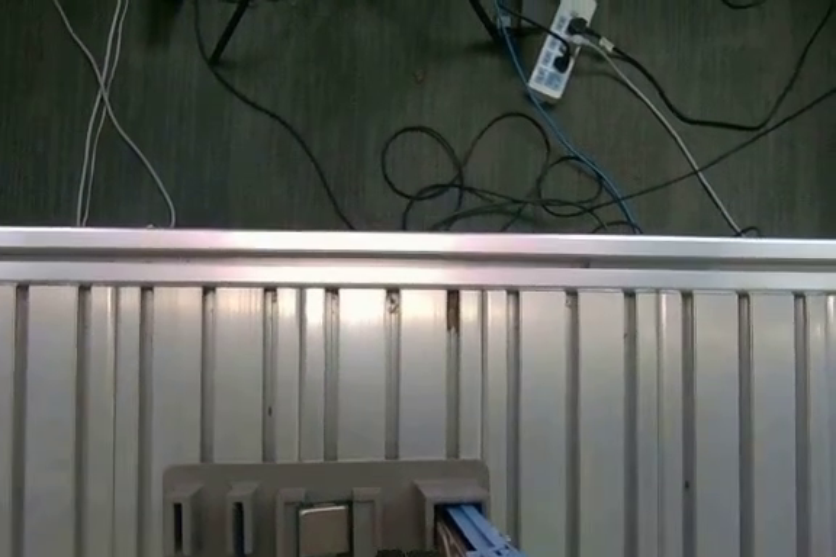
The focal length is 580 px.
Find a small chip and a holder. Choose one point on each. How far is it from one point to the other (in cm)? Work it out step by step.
Small chip: pixel (324, 533), depth ≈ 35.6 cm
Holder: pixel (214, 486), depth ≈ 36.2 cm
Difference in the image plane ≈ 7.5 cm
Depth difference = 36.2 - 35.6 = 0.6 cm
Distance = √(difference in the image plane² + depth difference²) = √(7.5² + 0.6²) = 7.5 cm
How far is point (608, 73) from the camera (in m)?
1.257
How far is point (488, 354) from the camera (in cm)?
38.1
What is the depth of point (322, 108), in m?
1.228
